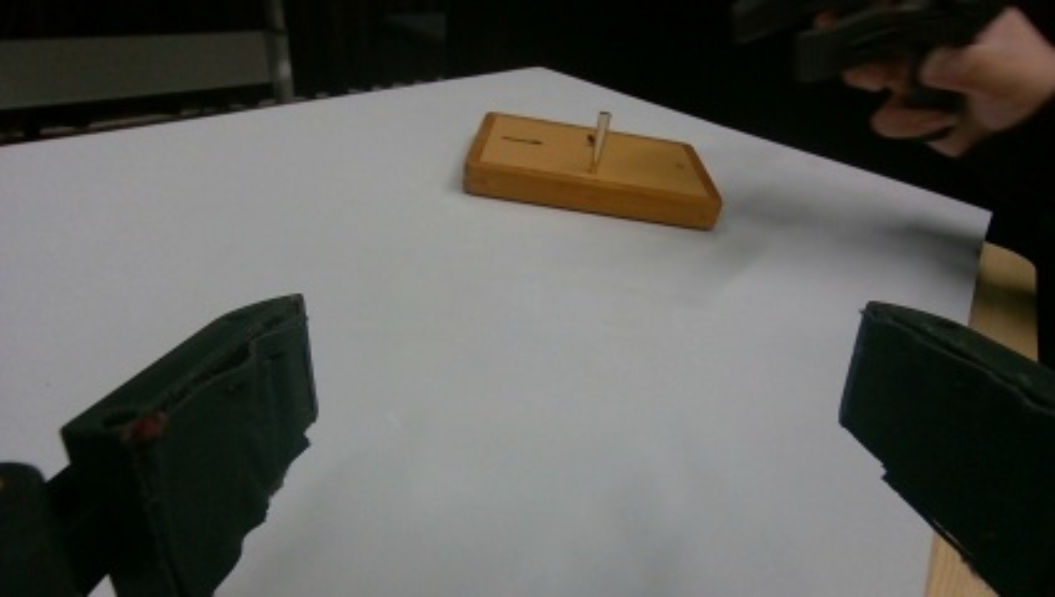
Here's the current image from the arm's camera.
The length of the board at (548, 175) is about 163 millimeters.
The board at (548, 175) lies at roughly 342 millimeters from the camera.
